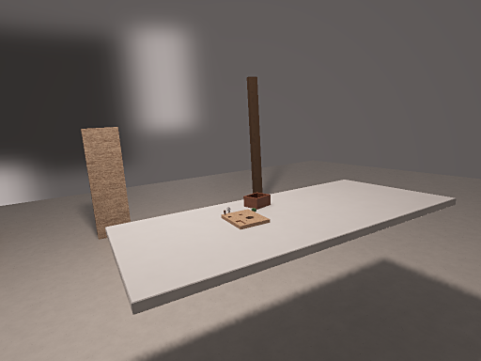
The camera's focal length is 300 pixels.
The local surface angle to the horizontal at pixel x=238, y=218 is 1 deg.
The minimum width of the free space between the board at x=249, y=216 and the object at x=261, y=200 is 4.7cm.
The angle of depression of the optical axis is 11 deg.
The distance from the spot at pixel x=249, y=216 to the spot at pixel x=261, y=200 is 15.8cm.
